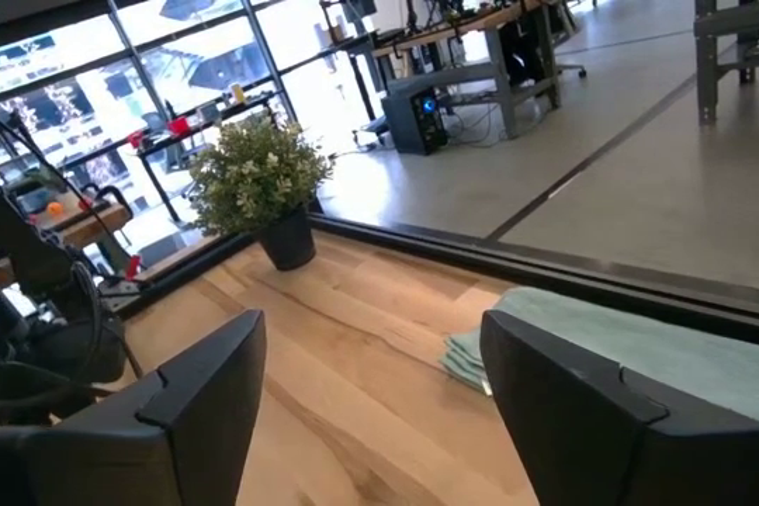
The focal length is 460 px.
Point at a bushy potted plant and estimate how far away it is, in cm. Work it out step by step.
Location: (257, 173)
Endpoints: (191, 176), (311, 200)
Span in the image = √((311 − 191)² + (200 − 176)²) = 122 px
Real span ≈ 15.5 cm
Distance from the camera = focal length × real span ÷ span in the image = 460 × 15.5 ÷ 122 = 58.4 cm
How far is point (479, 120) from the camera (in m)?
3.30
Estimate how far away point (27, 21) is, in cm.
327.5
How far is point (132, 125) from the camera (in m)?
3.60
